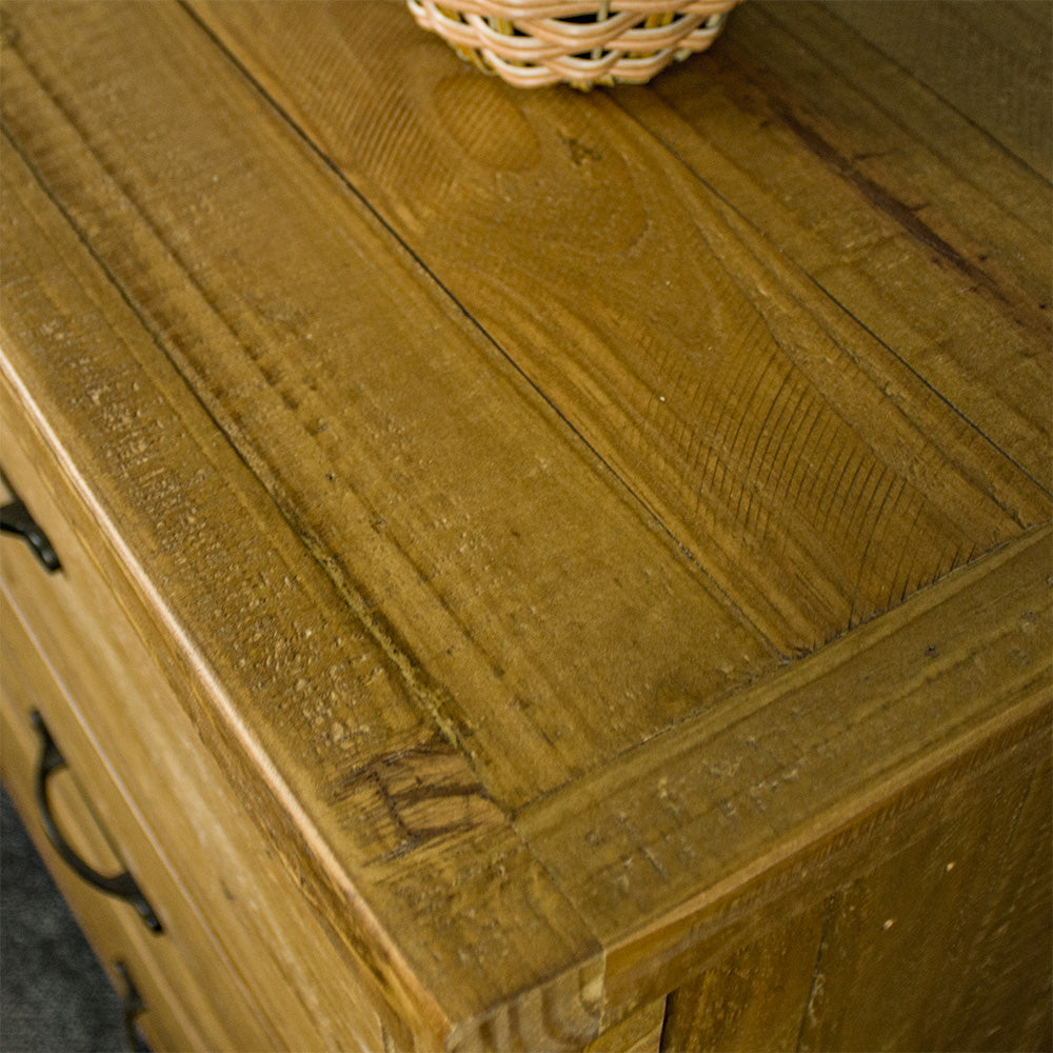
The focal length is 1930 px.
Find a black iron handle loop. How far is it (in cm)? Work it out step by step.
Location: (62, 846)
Edge pixels: (31, 715), (157, 932)
Size in pixels = sqrt((157 - 31)^2 + (932 - 715)^2) = 251 px
Actual size: about 10.0 cm
Distance from the camera = focal length * actual size / size in pixels = 1930 * 10.0 / 251 = 76.9 cm
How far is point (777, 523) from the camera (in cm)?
54.1
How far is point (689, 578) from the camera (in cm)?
53.1
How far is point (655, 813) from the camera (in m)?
0.497
